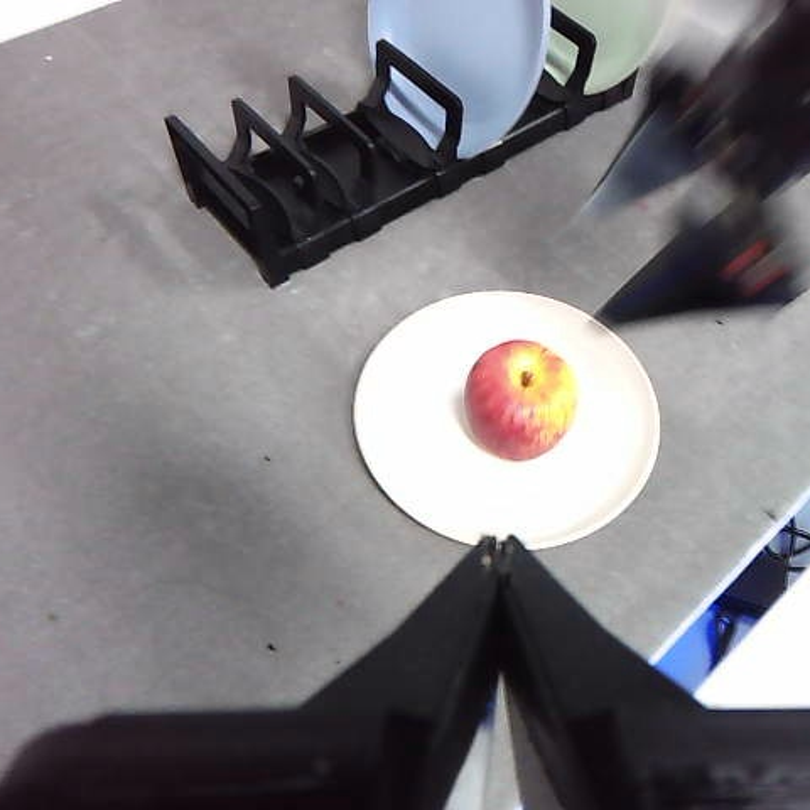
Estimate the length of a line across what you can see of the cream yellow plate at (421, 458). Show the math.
Real span ≈ 20.6 cm
Edges: (353, 407), (659, 431)
Span in pixels = √((659 - 353)² + (431 - 407)²) = 307 px
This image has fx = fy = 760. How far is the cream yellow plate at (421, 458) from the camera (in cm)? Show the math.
Depth = focal length × real span / span in pixels = 760 × 20.6 / 307 = 51.0 cm
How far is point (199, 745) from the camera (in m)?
0.054
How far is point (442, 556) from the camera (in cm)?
47.2
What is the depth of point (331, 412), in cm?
52.1
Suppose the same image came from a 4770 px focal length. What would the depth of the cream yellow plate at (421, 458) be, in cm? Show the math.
Depth = focal length × real span / span in pixels = 4770 × 20.6 / 307 = 320.1 cm
